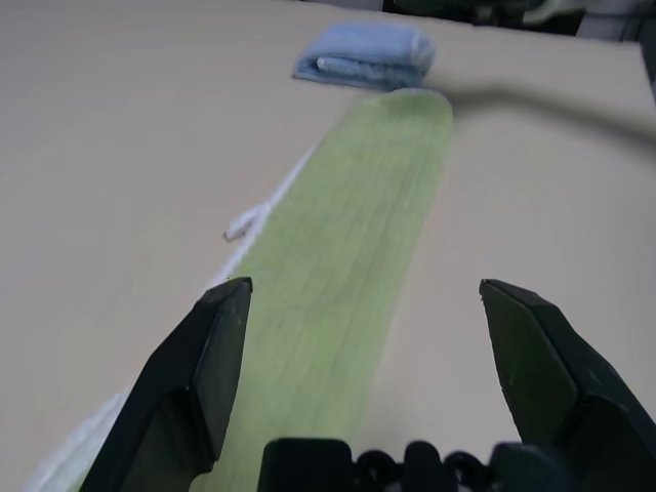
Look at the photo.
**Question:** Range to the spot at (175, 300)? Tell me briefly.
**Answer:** From the lens, the spot at (175, 300) is about 271 mm away.

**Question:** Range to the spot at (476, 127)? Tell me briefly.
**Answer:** From the lens, the spot at (476, 127) is about 443 mm away.

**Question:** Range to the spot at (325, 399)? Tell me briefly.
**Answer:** From the lens, the spot at (325, 399) is about 220 mm away.

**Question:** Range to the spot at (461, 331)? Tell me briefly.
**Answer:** From the lens, the spot at (461, 331) is about 260 mm away.

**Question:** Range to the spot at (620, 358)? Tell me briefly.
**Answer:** From the lens, the spot at (620, 358) is about 249 mm away.

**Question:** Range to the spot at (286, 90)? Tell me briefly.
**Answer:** From the lens, the spot at (286, 90) is about 500 mm away.

